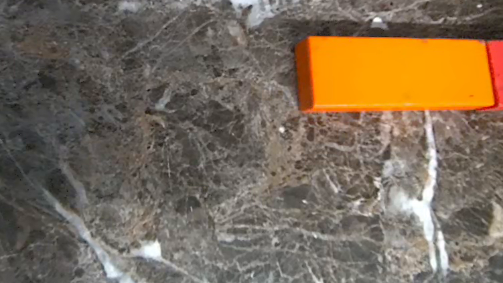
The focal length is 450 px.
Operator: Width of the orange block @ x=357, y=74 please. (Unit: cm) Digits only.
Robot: 3.0
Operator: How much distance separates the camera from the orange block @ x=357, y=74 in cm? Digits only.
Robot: 19.2
